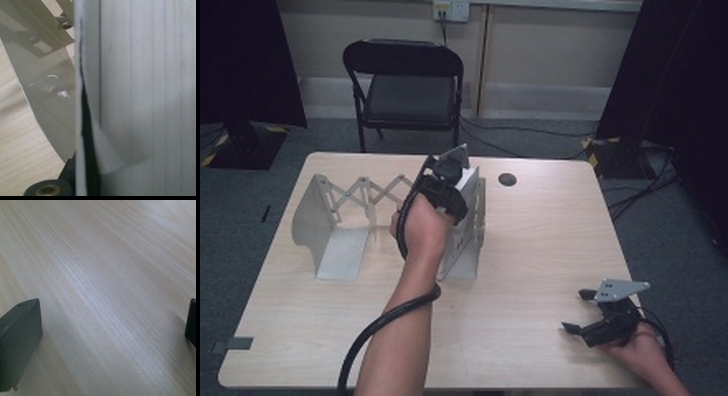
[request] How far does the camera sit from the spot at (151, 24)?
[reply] Somewhere near 6.4 cm.
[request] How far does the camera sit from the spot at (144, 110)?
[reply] Somewhere near 6.4 cm.
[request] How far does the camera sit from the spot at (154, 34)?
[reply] Somewhere near 6.4 cm.
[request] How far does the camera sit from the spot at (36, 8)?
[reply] Somewhere near 17.5 cm.
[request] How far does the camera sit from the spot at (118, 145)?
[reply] Somewhere near 6.5 cm.
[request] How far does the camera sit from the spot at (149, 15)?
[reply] Somewhere near 6.4 cm.
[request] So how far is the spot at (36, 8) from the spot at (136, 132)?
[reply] About 13.2 cm.
